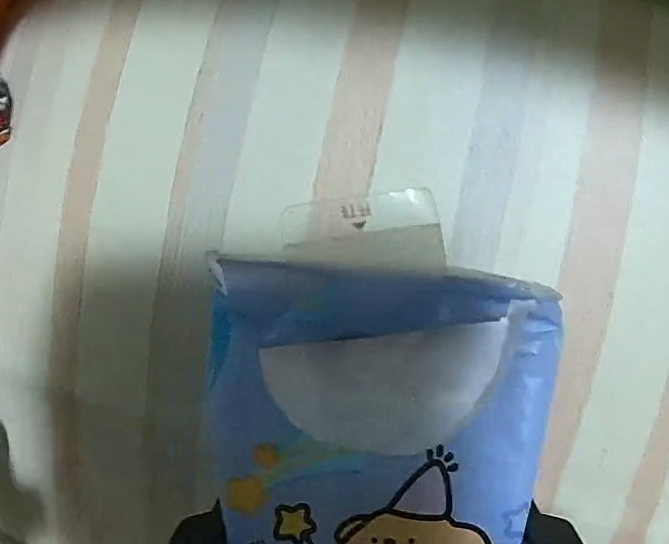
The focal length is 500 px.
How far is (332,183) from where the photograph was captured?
118 millimetres

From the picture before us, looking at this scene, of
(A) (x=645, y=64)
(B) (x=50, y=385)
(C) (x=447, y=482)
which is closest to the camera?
(C) (x=447, y=482)

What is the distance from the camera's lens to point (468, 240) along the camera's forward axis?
11.5 cm

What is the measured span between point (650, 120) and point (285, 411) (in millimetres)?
110

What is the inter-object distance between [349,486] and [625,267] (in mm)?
86

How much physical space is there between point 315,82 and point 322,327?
0.220 ft

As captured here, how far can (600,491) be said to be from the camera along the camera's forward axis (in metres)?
0.118

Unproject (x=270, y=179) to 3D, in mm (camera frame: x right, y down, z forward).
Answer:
(-16, -22, 121)

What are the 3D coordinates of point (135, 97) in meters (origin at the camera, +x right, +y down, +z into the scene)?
(-0.054, -0.048, 0.123)

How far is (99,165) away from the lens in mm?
127

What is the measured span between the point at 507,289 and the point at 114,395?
114mm

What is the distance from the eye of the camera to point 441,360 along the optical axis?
2.99 inches

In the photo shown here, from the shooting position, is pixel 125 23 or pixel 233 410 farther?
pixel 125 23

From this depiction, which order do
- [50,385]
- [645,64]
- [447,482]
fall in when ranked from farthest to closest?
1. [50,385]
2. [645,64]
3. [447,482]

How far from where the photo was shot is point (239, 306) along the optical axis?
79 millimetres

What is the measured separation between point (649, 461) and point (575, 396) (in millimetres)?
34

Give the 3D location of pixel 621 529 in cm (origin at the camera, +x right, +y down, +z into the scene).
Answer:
(8.5, 7.6, 11.8)

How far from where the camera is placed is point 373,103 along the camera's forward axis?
0.115 m

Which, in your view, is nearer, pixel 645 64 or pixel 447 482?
pixel 447 482

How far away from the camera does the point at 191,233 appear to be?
125mm

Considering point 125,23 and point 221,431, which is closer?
point 221,431

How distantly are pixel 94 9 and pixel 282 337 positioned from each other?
11.8cm

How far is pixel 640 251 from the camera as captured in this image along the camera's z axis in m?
0.110
